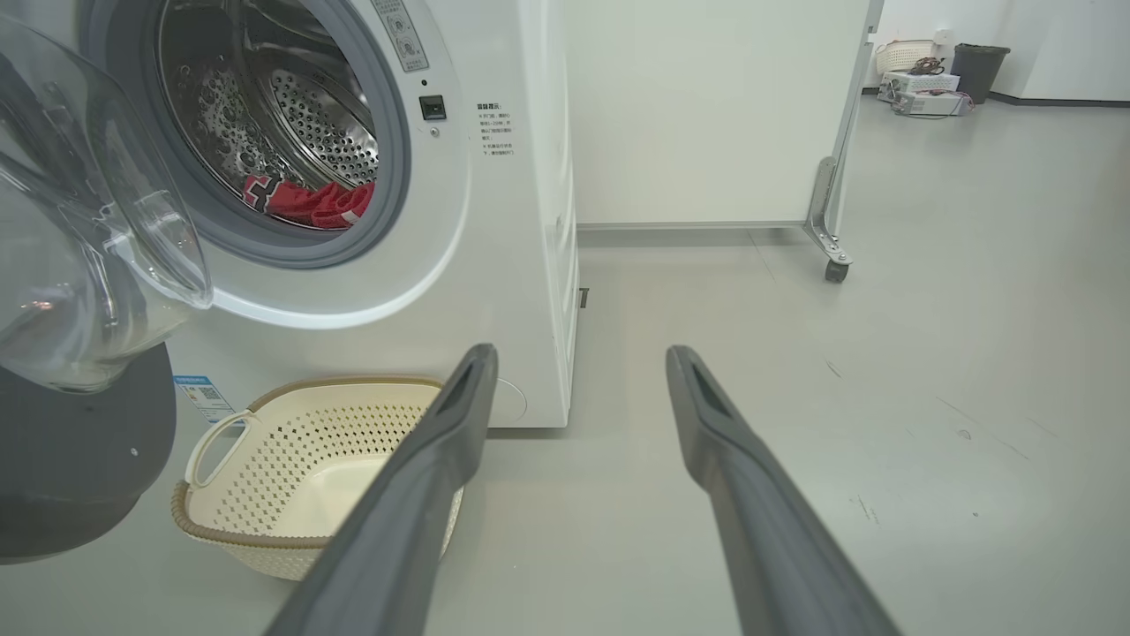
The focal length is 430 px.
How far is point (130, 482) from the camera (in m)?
0.248
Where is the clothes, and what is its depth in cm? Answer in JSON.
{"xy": [317, 201], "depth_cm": 52.5}
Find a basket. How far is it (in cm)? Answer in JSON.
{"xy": [266, 442], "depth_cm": 53.5}
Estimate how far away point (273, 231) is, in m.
0.511
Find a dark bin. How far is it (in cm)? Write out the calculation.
Position in the image: (975, 67)
Edge pixels: (954, 58), (995, 77)
Span in the image = sqrt((995 - 954)^2 + (77 - 58)^2) = 45 px
Actual span ≈ 21.5 cm
Distance from the camera = focal length * actual span / span in the image = 430 * 21.5 / 45 = 205.4 cm
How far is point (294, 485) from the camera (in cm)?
56.9
